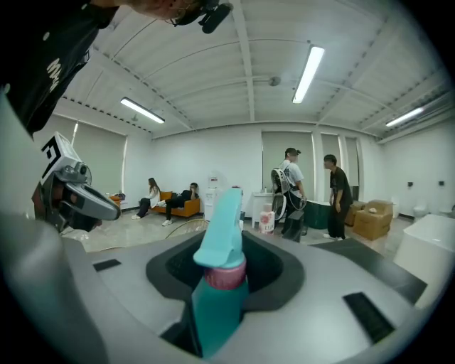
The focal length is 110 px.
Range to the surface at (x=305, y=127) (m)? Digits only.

2.49

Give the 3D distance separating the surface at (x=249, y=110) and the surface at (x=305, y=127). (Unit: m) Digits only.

1.74

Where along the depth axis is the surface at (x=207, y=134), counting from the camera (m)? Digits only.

3.12

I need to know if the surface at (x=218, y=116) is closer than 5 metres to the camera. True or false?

True.

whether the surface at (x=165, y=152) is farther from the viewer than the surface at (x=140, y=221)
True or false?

True.

